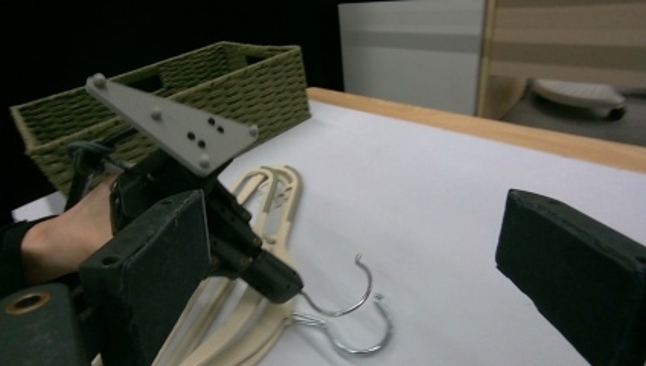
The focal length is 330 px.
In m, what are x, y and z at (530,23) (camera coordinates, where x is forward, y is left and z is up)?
(1.217, -0.773, 0.589)

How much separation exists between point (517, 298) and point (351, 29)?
5.608 ft

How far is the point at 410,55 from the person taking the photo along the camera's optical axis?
157.2 cm

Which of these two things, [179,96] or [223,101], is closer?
[179,96]

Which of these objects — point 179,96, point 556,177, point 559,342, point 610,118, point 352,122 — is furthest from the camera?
point 610,118

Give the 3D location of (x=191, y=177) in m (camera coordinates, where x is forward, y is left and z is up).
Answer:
(0.219, 0.087, 0.003)

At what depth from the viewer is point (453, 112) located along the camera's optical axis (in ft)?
5.161

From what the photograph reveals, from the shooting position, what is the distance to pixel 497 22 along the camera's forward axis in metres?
1.286

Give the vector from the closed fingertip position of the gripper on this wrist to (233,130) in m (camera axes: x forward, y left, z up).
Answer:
(0.099, 0.065, 0.040)

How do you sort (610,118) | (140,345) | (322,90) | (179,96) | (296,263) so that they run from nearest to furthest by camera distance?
(140,345) → (296,263) → (179,96) → (322,90) → (610,118)

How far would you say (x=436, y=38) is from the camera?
4.769 feet

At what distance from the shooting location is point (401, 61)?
1.619 meters

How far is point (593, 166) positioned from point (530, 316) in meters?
0.221

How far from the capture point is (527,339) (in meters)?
0.224

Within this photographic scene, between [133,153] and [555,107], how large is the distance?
6.494ft

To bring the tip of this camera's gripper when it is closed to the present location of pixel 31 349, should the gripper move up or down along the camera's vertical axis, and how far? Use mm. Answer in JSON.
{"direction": "down", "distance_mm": 16}

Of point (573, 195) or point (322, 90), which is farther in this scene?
point (322, 90)

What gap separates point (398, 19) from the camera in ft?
4.997

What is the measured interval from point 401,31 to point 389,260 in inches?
58.81

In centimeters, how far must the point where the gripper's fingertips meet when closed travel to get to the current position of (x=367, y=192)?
27.9

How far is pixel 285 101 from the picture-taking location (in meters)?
0.542

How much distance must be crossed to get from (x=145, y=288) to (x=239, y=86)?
0.452 metres

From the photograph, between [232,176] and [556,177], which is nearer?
[556,177]

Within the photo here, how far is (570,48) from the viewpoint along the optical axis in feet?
3.846

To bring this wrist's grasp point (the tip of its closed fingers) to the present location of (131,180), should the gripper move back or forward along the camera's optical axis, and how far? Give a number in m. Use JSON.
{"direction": "forward", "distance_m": 0.089}

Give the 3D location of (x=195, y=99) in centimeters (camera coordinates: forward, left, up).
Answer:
(44.0, 16.9, 11.0)

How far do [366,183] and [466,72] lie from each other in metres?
1.279
